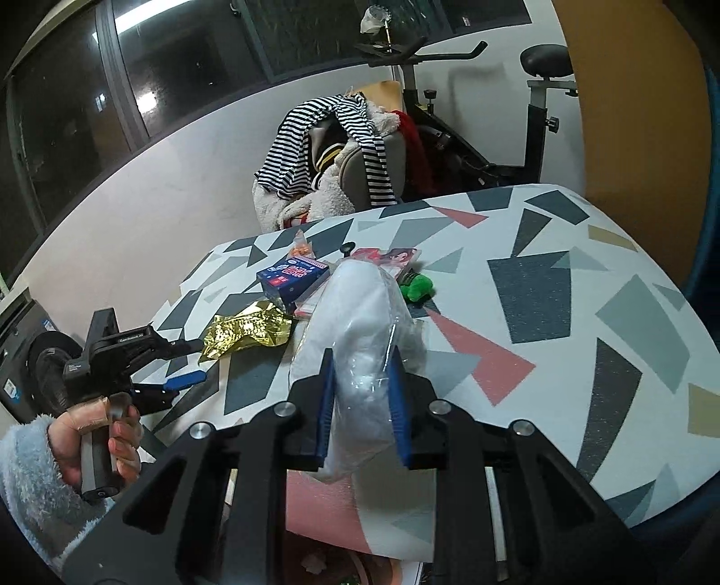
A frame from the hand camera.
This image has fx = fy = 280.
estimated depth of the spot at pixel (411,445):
67 mm
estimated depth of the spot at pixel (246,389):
290 mm
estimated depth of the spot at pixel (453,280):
327 mm
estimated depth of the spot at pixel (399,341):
120 mm
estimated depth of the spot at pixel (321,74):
1089 mm
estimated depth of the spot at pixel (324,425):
79 mm
